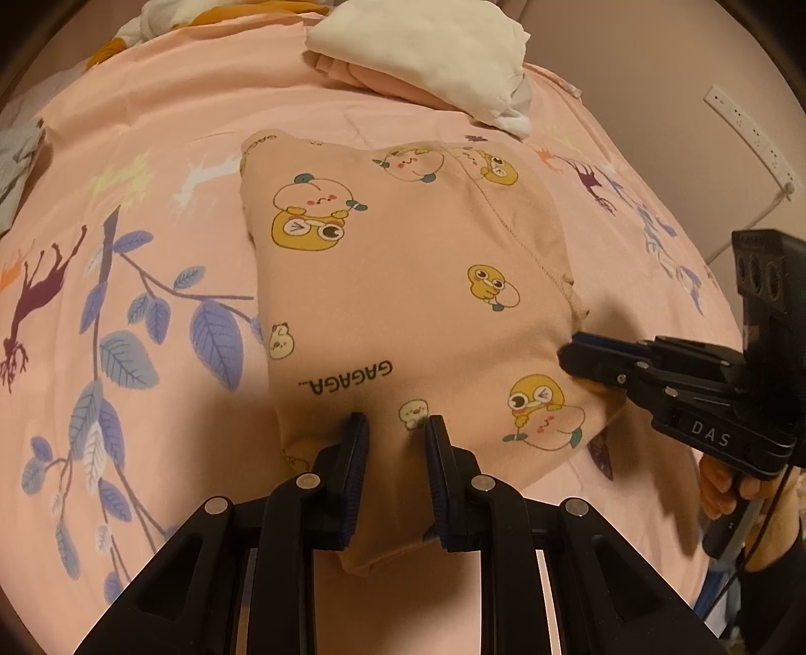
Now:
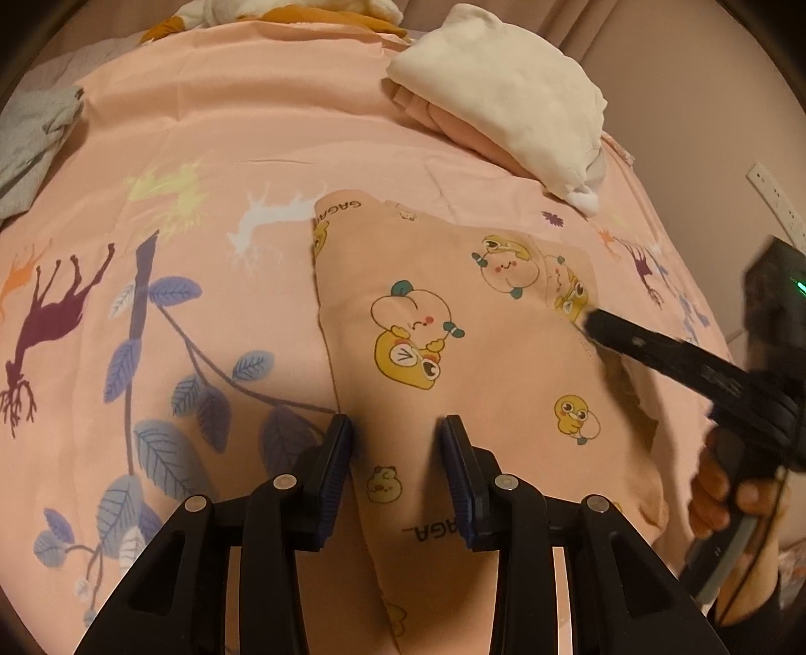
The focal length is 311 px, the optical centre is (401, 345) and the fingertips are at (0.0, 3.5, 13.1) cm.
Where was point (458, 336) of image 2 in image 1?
[361, 209]
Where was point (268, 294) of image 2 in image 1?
[204, 226]
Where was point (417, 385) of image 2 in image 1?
[312, 249]
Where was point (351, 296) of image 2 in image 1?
[263, 201]
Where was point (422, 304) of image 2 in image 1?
[325, 187]
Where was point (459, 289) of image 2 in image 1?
[359, 183]
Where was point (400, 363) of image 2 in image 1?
[292, 233]
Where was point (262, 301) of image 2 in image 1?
[199, 232]
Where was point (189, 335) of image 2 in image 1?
[143, 267]
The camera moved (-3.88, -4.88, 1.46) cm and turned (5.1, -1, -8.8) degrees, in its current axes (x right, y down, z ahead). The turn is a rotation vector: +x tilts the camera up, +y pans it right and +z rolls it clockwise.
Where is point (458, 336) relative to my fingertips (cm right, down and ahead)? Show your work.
Same point in image 1: (361, 209)
Lens distortion: too large to triangulate
Depth: about 13.5 cm
Right of the camera = (x - centre x) * depth / focal length = (458 - 401) * 13.5 / 311 = 2.5 cm
Down from the camera = (y - centre y) * depth / focal length = (336 - 345) * 13.5 / 311 = -0.4 cm
Offset = (right, down, depth) - fingertips = (2.5, -0.4, 13.5) - (0.0, 3.5, 13.1) = (2.5, -3.9, 0.4) cm
Is that point where the fingertips would close? no
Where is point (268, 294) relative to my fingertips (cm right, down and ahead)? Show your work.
Same point in image 1: (204, 226)
Lens distortion: too large to triangulate
Depth: about 13.7 cm
Right of the camera: about -6.4 cm
Down from the camera: about -2.4 cm
Offset = (right, down, depth) - fingertips = (-6.4, -2.4, 13.7) - (0.0, 3.5, 13.1) = (-6.4, -5.9, 0.6) cm
Is that point where the fingertips would close? no
